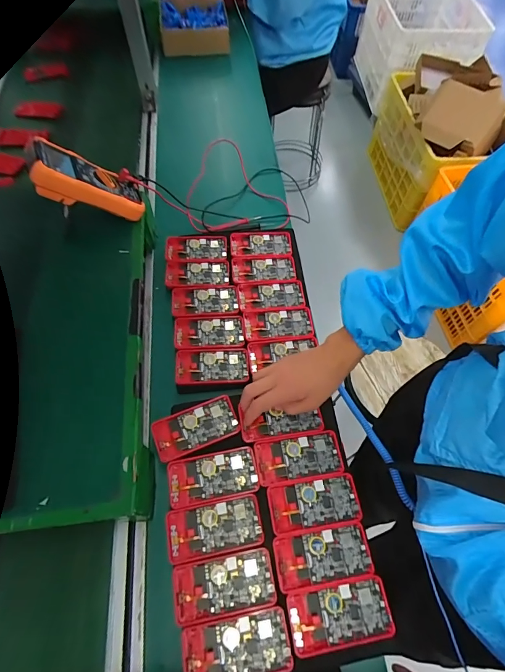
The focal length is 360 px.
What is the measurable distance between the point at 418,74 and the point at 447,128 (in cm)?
37.0

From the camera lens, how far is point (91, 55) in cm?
88.2

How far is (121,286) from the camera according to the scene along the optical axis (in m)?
0.607

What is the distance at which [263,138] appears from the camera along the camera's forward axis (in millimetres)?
1156

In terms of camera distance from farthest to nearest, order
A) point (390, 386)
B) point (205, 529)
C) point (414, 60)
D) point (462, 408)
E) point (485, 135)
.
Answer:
point (414, 60), point (485, 135), point (390, 386), point (205, 529), point (462, 408)

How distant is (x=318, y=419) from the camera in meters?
0.552

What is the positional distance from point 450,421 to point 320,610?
27.7 centimetres

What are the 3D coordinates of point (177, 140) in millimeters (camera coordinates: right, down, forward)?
(-207, -539, 1004)

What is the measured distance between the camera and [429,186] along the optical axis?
1.481 m

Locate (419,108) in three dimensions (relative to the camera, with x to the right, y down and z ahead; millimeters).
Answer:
(702, -959, 1529)

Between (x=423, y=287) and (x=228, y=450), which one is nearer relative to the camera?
(x=423, y=287)

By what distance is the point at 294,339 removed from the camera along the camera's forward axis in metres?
0.640

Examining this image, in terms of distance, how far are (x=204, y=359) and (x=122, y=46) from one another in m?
0.777

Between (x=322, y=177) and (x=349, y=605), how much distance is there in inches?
69.55

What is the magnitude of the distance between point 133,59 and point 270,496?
989 mm

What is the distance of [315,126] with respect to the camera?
5.364 ft

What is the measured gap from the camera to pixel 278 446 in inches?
20.82

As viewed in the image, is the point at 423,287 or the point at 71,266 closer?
the point at 423,287

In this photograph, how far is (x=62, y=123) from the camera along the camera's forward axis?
2.670ft

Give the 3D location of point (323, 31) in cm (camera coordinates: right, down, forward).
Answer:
(22.8, -98.4, 117.3)

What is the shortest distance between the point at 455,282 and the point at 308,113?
141.5 cm

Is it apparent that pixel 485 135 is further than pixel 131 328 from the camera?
Yes

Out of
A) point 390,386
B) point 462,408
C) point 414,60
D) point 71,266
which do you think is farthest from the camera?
point 414,60
